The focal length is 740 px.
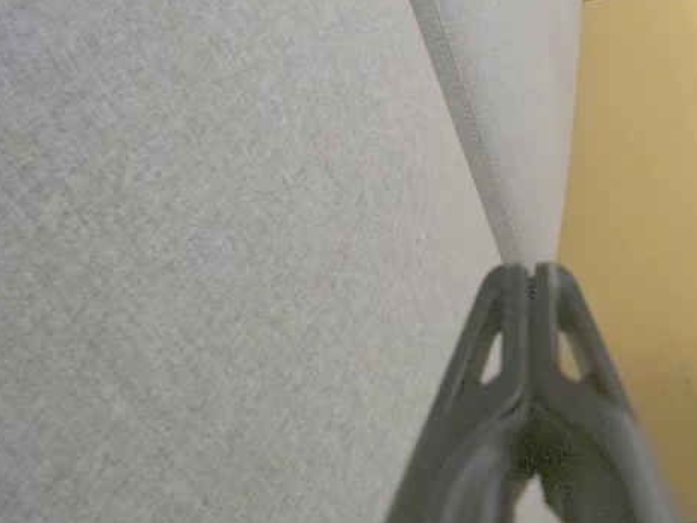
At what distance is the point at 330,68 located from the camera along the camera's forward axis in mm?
307

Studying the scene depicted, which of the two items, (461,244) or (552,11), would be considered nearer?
(461,244)

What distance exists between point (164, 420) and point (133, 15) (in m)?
0.11

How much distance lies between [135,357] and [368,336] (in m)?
0.12

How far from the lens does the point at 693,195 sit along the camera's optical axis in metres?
0.94

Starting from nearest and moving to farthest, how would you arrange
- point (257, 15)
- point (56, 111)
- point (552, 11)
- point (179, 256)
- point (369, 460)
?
point (56, 111) → point (179, 256) → point (257, 15) → point (369, 460) → point (552, 11)

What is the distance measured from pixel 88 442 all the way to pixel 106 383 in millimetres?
14

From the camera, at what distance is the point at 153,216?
212 mm

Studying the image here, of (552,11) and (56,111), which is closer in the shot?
(56,111)

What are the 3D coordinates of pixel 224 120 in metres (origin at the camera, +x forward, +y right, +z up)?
(0.241, -0.037, 0.044)

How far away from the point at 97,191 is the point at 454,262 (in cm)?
23.9

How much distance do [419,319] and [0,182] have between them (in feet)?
0.68

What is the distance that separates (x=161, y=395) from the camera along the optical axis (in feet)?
0.69

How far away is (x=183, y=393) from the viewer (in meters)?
0.22

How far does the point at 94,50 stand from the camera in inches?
7.88

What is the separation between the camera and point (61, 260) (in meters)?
0.19

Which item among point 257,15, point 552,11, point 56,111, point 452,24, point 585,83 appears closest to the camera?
point 56,111

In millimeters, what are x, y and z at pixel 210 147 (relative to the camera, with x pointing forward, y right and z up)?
(235, -40, 35)

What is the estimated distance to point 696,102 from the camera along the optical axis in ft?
3.65

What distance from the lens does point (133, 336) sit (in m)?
0.20

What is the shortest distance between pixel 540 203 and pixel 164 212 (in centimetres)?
63.0

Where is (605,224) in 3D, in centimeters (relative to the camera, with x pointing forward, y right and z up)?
(96.1, 34.6, 4.9)

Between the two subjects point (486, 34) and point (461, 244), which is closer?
point (461, 244)
